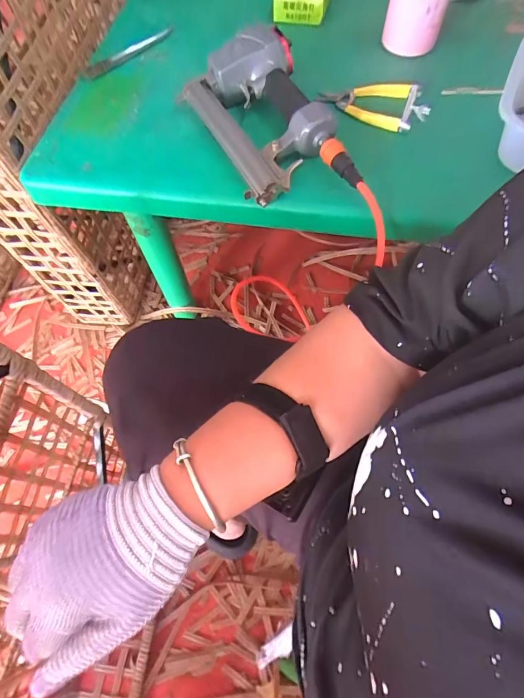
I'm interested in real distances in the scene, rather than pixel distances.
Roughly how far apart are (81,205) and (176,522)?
0.442 metres

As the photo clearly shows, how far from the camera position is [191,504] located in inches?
9.27

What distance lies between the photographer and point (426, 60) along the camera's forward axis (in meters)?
0.553

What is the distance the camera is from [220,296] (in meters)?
0.957

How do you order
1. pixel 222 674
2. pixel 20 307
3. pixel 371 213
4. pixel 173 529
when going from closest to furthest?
pixel 173 529
pixel 371 213
pixel 222 674
pixel 20 307

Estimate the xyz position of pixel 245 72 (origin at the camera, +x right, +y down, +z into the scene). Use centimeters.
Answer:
(-2.2, -35.4, 48.3)

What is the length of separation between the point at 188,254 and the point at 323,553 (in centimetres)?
83.4

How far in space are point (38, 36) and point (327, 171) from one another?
1.570 ft

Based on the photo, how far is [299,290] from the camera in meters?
0.897

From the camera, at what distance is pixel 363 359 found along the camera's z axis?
0.274m

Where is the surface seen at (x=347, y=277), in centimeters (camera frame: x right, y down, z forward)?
(20.3, -16.9, 89.4)

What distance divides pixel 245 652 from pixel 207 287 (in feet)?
2.460

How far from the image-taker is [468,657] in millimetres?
133

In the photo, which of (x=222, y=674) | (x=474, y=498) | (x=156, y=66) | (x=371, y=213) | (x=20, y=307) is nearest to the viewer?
(x=474, y=498)

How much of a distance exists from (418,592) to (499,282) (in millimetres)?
149

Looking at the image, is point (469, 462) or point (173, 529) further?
point (173, 529)

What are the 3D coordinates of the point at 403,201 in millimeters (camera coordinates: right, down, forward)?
(195, -205, 520)

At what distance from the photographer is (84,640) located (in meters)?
0.218

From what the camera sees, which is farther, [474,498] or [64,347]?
[64,347]

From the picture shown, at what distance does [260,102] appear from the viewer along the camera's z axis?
0.485m

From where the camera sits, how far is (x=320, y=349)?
27.9 cm

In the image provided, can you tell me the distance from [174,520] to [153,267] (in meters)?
0.574

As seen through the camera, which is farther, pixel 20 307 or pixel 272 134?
pixel 20 307
